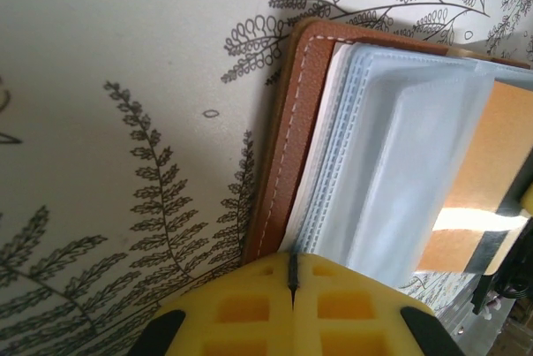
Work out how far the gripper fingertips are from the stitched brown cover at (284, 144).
approx 40 millimetres
